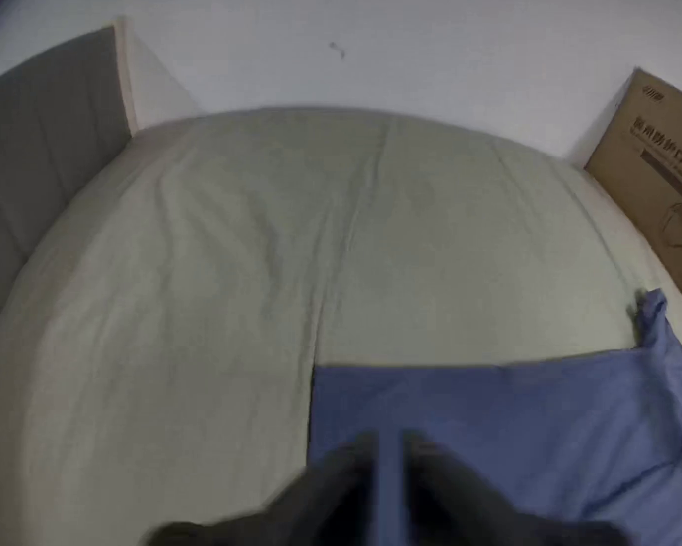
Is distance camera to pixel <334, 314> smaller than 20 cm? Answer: no
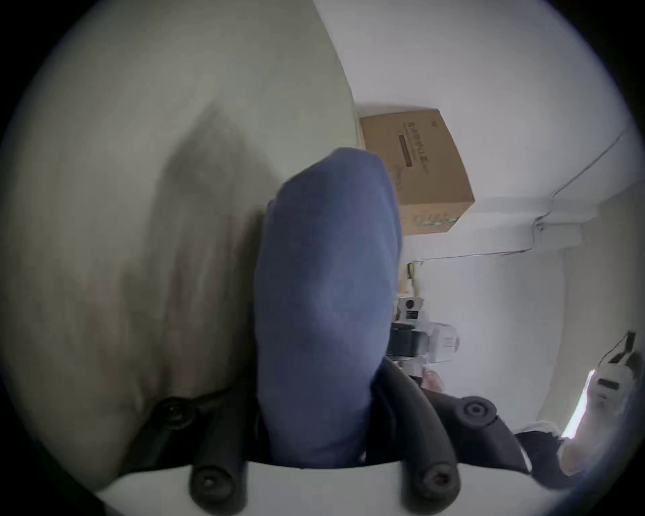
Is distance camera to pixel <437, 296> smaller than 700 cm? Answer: yes
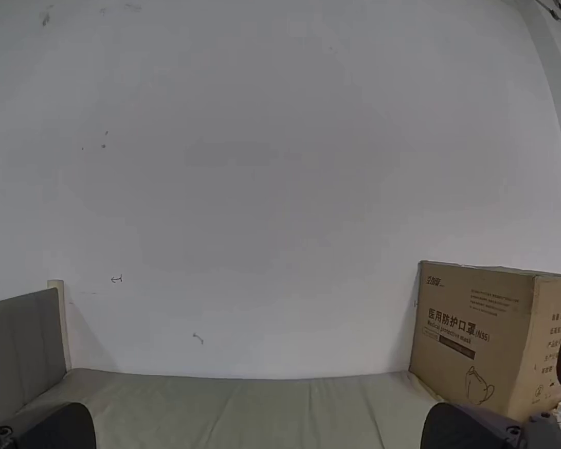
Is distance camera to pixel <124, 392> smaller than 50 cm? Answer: no
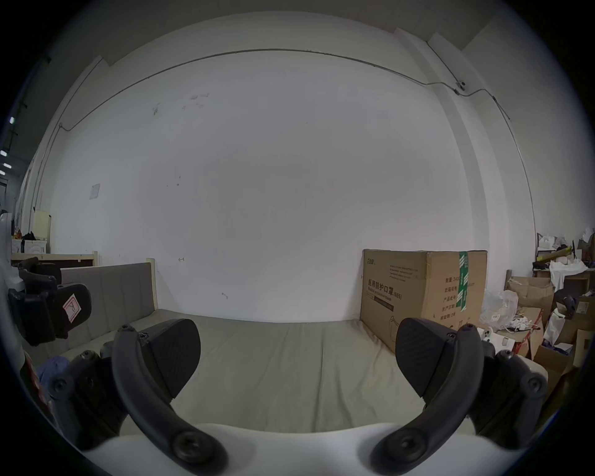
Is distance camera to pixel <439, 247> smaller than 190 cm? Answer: yes
